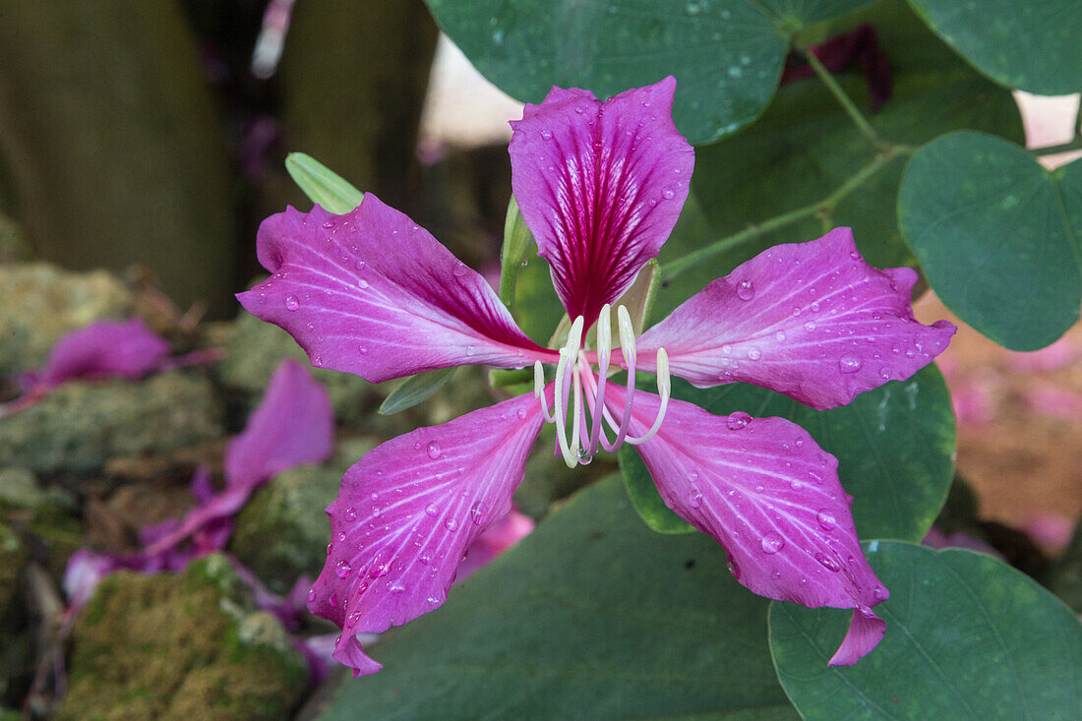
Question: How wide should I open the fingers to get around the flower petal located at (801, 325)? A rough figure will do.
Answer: 27 mm

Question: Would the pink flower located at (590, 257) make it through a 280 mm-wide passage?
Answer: Yes

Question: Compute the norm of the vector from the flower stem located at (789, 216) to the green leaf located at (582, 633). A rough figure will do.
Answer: 106 mm

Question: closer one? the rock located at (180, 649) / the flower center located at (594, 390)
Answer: The flower center

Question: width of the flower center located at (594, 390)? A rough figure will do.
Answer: 23 mm

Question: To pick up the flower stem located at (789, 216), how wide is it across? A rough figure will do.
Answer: 3 mm

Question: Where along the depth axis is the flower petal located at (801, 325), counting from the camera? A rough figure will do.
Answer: 216 mm

